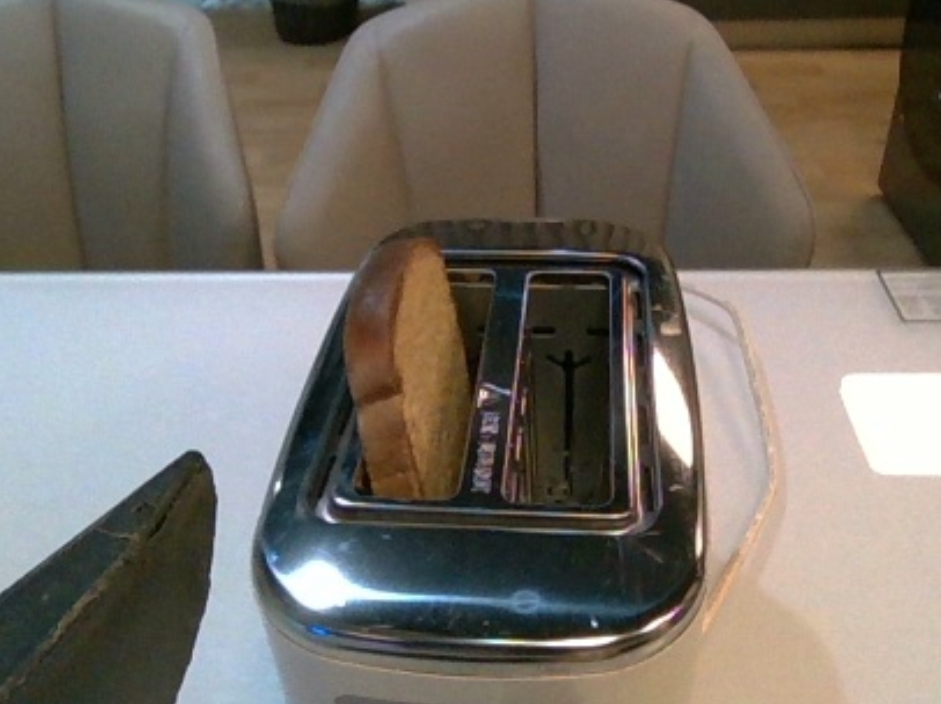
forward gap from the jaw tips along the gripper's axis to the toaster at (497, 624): 10.7 centimeters
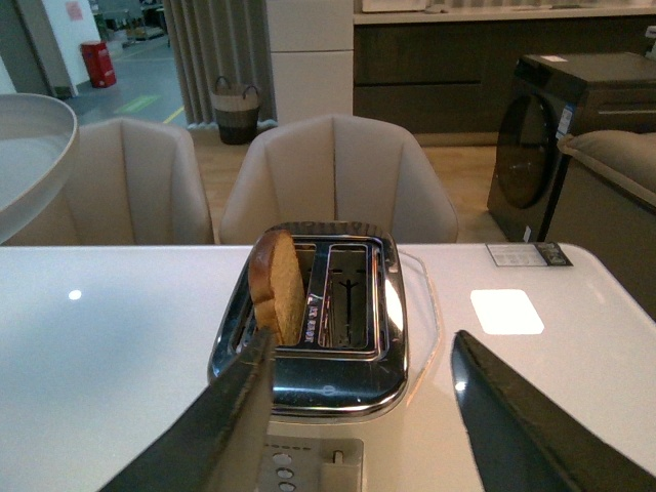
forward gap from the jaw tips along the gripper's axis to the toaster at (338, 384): 11.8 centimeters
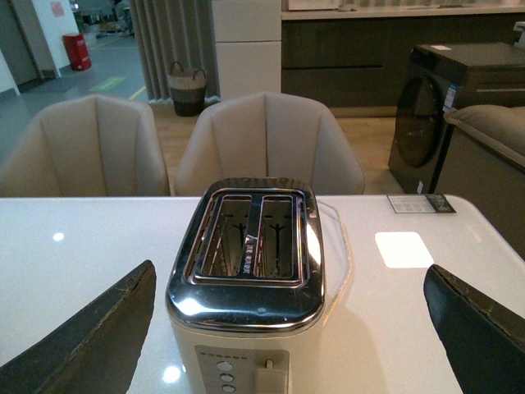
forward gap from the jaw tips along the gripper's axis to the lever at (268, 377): 9.3 centimeters
